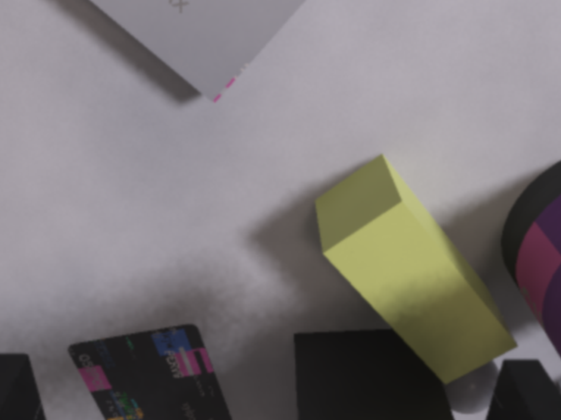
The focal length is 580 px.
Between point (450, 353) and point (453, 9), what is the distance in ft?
0.349

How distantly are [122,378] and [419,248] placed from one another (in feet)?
0.452

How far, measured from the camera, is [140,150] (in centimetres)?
18.5

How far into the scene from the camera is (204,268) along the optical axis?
208mm

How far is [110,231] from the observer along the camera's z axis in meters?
0.200

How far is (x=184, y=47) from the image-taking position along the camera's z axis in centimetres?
15.4

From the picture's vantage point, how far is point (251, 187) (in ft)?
0.632

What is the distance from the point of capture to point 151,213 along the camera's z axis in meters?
0.197

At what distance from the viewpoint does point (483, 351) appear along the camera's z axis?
0.618 feet

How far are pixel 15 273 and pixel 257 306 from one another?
90 millimetres

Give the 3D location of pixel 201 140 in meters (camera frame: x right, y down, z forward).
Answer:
(-0.025, -0.022, 0.184)

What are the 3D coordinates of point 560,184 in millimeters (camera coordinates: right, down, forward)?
(88, -8, 183)

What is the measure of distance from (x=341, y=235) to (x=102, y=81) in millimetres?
85

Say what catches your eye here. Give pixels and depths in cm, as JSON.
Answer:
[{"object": "card", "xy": [160, 400], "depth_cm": 24.1}, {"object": "block", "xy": [410, 270], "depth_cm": 17.1}, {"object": "ball", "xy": [473, 389], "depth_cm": 20.8}]

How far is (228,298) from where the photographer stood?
0.216 m
